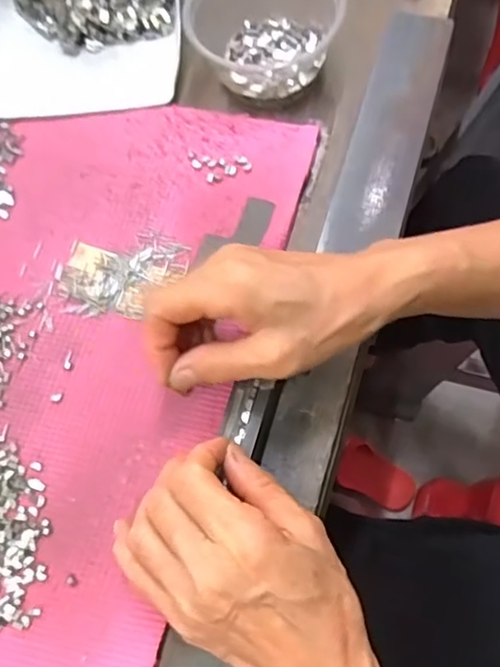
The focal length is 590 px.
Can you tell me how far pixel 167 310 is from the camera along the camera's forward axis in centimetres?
29.0

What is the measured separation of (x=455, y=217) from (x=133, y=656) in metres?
0.504

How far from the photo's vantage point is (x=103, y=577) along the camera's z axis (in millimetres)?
318

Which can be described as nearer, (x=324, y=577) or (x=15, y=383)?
(x=324, y=577)

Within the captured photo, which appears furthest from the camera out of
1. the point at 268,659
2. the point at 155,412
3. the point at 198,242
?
the point at 198,242

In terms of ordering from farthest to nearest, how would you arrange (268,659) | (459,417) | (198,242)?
(459,417) > (198,242) > (268,659)

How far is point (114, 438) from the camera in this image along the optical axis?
1.152ft

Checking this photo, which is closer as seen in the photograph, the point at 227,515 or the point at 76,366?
the point at 227,515

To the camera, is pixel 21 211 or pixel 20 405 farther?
pixel 21 211

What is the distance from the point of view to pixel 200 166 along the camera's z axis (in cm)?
42.0

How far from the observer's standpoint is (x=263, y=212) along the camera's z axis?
40.0 cm

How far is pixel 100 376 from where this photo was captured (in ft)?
1.209

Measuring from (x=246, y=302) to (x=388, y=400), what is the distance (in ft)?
2.674

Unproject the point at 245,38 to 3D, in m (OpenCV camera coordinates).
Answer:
(-0.001, -0.216, 0.465)

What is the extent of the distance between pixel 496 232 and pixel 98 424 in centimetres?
24.9

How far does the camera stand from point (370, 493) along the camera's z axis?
979mm

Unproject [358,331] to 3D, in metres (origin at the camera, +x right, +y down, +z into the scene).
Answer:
(0.054, 0.000, 0.289)

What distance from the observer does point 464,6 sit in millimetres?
1418

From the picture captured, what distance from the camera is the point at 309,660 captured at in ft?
0.799

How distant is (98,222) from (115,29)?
0.546ft

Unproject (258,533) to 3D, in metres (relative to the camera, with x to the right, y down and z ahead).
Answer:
(0.004, 0.087, 0.248)

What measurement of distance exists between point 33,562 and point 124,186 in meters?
0.249

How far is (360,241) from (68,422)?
0.698 feet
